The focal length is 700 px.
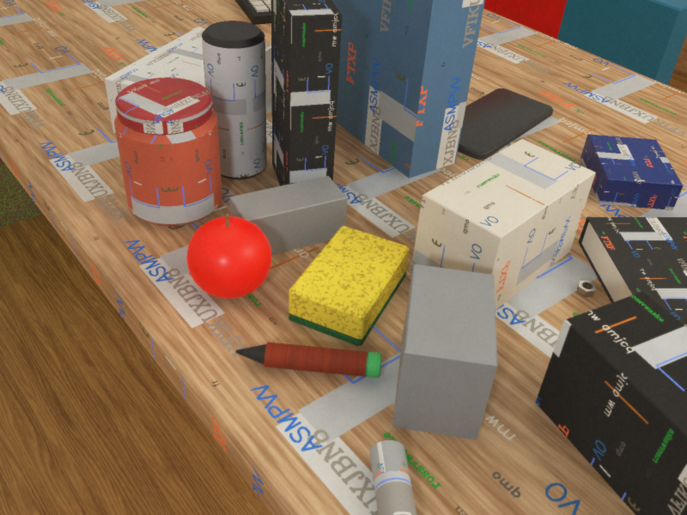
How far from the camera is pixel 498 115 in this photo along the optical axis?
0.774 m

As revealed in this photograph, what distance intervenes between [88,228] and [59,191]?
0.066 meters

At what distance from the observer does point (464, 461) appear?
427 mm

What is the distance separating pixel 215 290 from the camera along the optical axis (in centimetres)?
50.4

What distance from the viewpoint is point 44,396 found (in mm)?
1420

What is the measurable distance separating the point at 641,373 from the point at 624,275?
0.163 metres

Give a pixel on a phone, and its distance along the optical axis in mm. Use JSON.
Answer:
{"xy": [499, 122], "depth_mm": 761}

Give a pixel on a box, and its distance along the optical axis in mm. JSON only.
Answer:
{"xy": [294, 213], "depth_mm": 557}

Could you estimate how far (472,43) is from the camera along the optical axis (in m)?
0.623

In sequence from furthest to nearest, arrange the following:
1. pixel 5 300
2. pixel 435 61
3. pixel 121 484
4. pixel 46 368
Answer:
pixel 5 300 → pixel 46 368 → pixel 121 484 → pixel 435 61

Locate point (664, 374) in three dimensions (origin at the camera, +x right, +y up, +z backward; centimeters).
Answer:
(17.7, -6.5, -38.7)

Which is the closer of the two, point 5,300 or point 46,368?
point 46,368

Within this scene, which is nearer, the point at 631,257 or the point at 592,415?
the point at 592,415

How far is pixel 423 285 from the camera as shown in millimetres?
447

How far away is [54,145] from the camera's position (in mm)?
688

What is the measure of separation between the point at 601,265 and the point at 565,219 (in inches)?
2.18

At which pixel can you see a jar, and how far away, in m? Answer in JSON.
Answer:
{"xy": [168, 150], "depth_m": 0.544}

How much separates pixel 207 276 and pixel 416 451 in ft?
0.618

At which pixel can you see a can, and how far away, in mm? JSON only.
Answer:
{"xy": [237, 94], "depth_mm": 601}

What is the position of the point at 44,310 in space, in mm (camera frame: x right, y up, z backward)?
(-687, -121, -1612)

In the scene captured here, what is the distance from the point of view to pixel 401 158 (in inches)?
26.59
